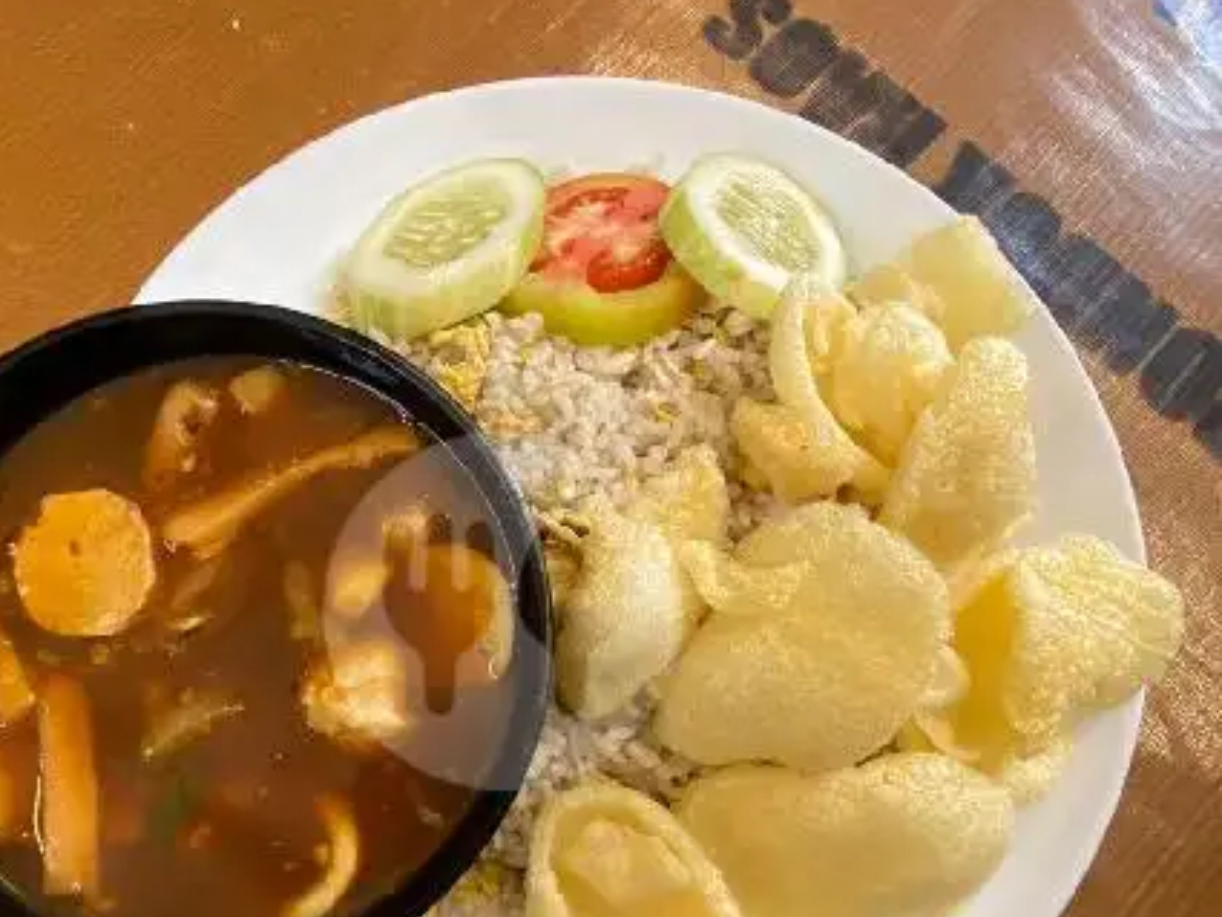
1. Estimate the actual length of the cucumber slice @ 447,248. Use centimetres. Number only.
5.3
